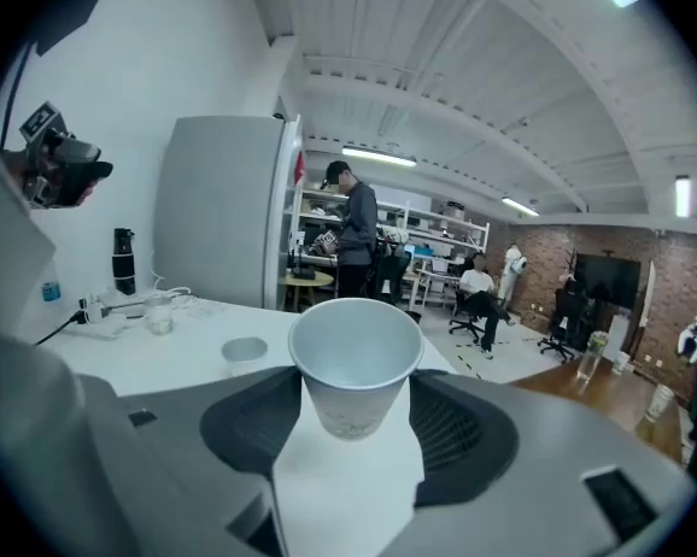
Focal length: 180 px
1. Tell me how far into the scene the spot at pixel [508, 238] sits, measured from the camera.
Around 13.3 feet.
2. How far away does the spot at pixel [519, 295] sit from the point where this was shot?
Around 12.4 feet.
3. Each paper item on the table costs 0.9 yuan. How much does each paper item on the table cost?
Each one costs 0.9 yuan.
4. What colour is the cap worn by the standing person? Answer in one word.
Black
5. Judging by depth only, is the cup at pixel [355, 364] nearer to the viewer than the spot at pixel [457, 317]?
Yes.
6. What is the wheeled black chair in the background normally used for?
Sitting on
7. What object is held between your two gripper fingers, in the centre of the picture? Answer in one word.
Cup
